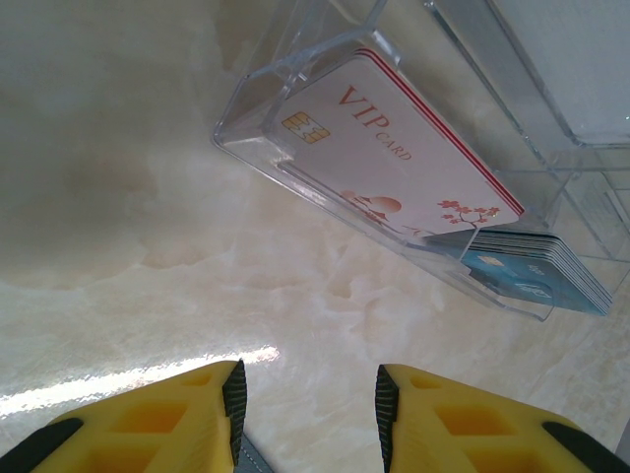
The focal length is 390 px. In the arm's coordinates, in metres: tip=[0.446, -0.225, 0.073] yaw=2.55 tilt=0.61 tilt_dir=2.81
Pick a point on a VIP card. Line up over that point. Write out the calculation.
VIP card: at (394, 159)
Where the gripper would land: (225, 298)
Gap right in the picture ≈ 0.036 m
Gap up in the picture ≈ 0.051 m
Picture right, in the arm's axes = (cos(yaw), sin(yaw)) = (cos(2.55), sin(2.55)) = (-0.830, 0.558)
Picture up, in the arm's axes = (-sin(yaw), cos(yaw)) = (-0.558, -0.830)
Move = gap right * picture right + gap up * picture up = 0.036 * (-0.830, 0.558) + 0.051 * (-0.558, -0.830) = (-0.058, -0.022) m
Target = tip + move = (0.446, -0.225) + (-0.058, -0.022) = (0.388, -0.247) m
Distance to move = sqrt((-0.058)^2 + (-0.022)^2) = 0.062 m
Lined up before moving (within 0.02 m)? 0.062 >= 0.02, so no
